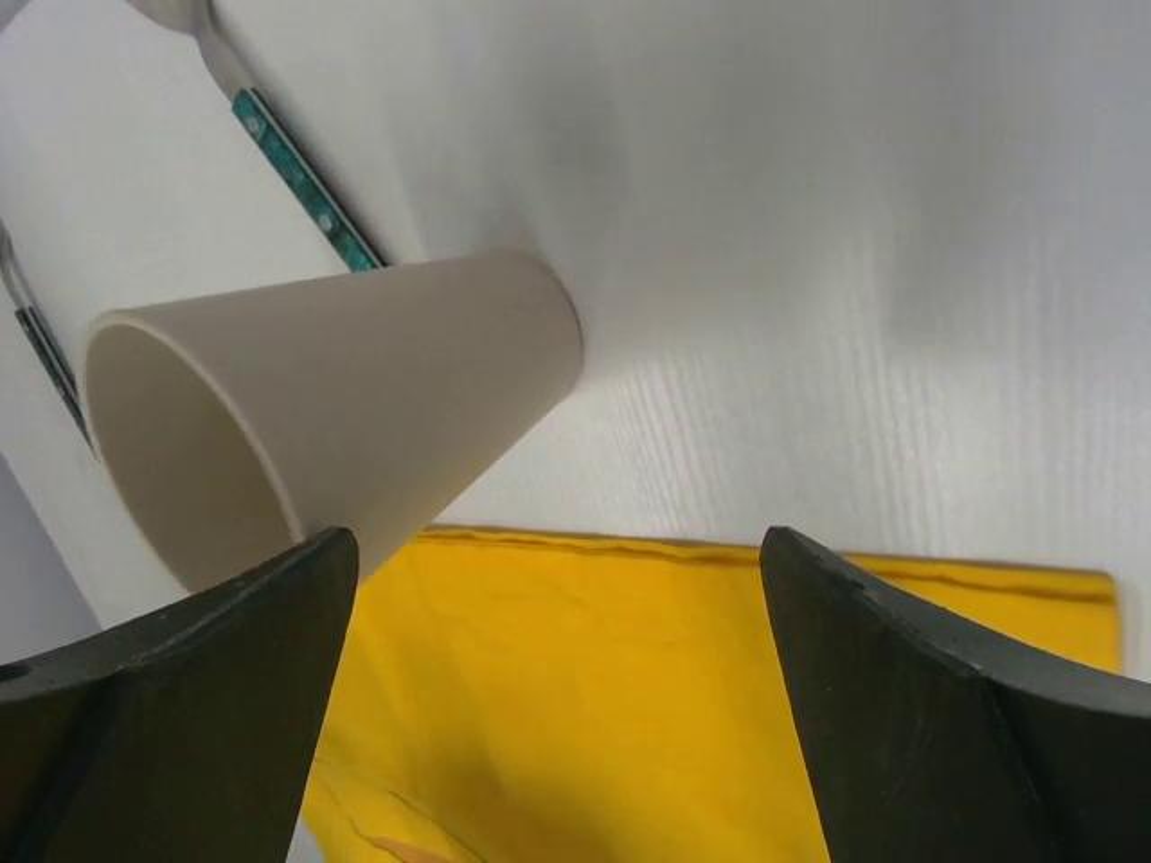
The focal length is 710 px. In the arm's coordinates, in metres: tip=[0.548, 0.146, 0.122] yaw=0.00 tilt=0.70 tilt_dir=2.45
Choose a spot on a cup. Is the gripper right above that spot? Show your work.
Cup: pixel (261, 418)
Spot straight below the gripper: (725, 393)
Gap right in the image ≈ -0.045 m
Gap up in the image ≈ 0.028 m, ignoring height (the point only appears below the landing spot because of the viewpoint)
Image right, in the arm's axes = (cos(yaw), sin(yaw)) = (cos(0.00), sin(0.00)) = (1.000, 0.000)
Image up, in the arm's axes = (-sin(yaw), cos(yaw)) = (0.000, 1.000)
Move = gap right · image right + gap up · image up = -0.045 · (1.000, 0.000) + 0.028 · (0.000, 1.000) = (-0.045, 0.028) m
Target = tip + move = (0.548, 0.146) + (-0.045, 0.028) = (0.503, 0.174) m
Distance to move = √((-0.045)² + 0.028²) = 0.053 m
Lined up (within 0.02 m)? 0.053 ≥ 0.02, so no
